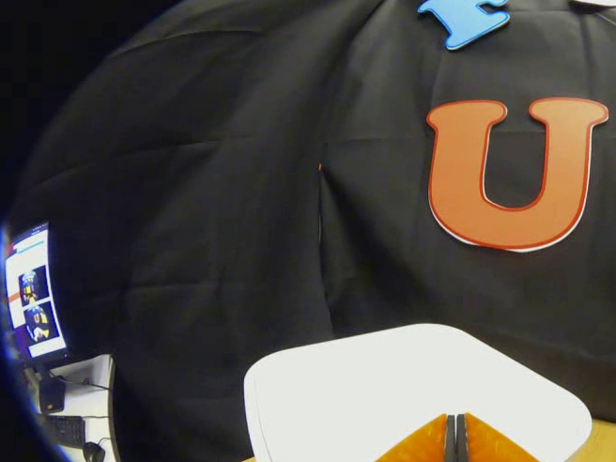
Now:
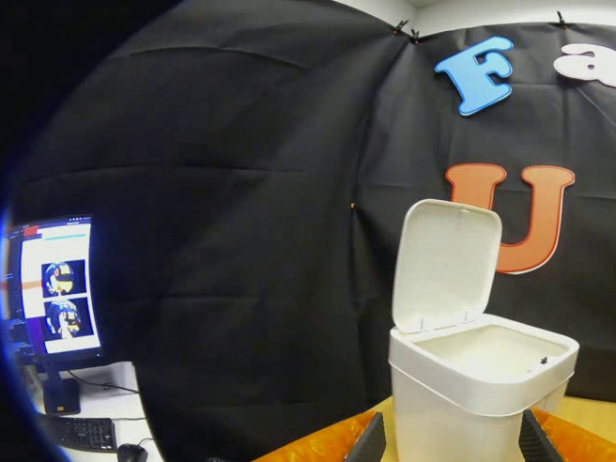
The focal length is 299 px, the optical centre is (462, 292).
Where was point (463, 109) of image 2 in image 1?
[450, 43]
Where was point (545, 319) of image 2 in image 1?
[565, 321]
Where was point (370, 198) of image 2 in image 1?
[339, 157]
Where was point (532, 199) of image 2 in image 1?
[546, 143]
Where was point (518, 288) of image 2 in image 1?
[528, 274]
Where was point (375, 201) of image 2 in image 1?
[344, 159]
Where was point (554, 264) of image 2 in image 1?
[581, 238]
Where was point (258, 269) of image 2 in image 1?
[213, 251]
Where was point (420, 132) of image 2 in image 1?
[400, 74]
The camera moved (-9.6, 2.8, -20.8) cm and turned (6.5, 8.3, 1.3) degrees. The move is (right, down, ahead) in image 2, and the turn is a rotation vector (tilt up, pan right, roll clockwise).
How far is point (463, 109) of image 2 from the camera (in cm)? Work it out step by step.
Same point in image 1: (450, 43)
Lens distortion: too large to triangulate
Depth ≈ 66.6 cm
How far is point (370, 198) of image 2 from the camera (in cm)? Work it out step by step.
Same point in image 1: (339, 157)
Lens distortion: too large to triangulate
Depth ≈ 73.5 cm
